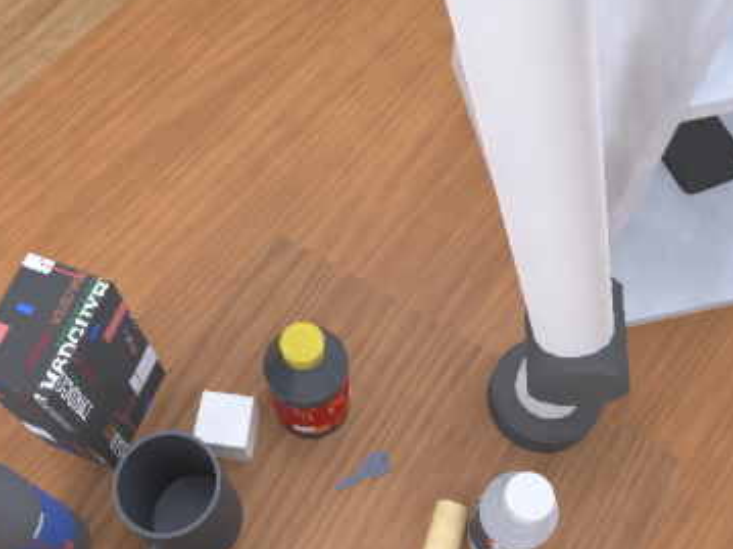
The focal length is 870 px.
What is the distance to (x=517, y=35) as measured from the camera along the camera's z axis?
0.30 metres

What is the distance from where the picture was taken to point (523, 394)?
65.5cm

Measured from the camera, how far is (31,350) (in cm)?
54.2

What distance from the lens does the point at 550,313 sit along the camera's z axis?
1.639ft

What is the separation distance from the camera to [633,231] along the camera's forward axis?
766 millimetres

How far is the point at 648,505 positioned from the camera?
2.193 ft

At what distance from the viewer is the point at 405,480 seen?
0.68m

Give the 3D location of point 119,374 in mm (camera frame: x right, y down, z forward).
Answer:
(-178, 72, 623)

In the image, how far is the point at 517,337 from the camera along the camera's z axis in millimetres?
734

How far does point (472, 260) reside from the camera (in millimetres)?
768
